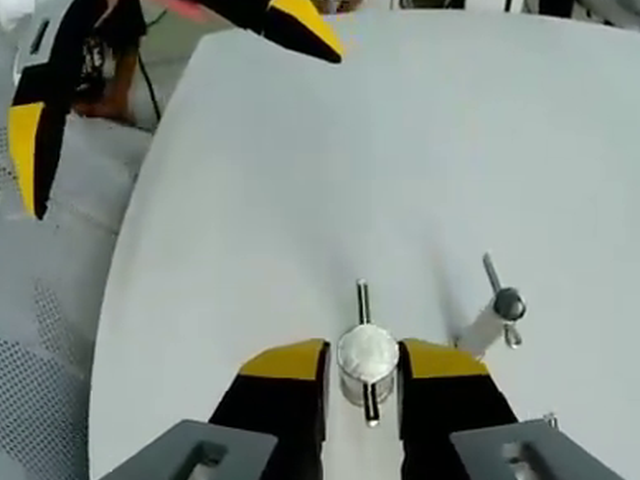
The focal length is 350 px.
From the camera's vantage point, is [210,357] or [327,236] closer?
[210,357]

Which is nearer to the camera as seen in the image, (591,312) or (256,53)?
(591,312)

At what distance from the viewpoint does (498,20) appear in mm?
371

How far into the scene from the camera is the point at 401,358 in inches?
4.15

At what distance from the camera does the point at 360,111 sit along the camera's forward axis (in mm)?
272

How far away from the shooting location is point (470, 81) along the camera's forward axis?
0.286 meters

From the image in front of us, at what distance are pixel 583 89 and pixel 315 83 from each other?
0.289m

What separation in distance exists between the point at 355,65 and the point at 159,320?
0.288 metres

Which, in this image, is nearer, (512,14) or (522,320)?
(522,320)

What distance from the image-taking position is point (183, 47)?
2.202 metres

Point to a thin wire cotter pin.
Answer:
[362,302]

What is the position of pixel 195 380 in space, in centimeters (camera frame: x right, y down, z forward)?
(-6.6, 7.5, 16.7)

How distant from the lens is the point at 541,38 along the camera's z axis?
0.339 m

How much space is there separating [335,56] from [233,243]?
124 millimetres

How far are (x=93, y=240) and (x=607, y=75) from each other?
1.853 feet

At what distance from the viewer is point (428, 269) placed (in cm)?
18.9

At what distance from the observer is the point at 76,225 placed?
8.29 inches

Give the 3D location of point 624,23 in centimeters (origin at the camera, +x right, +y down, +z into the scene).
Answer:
(184.2, -122.4, 118.5)
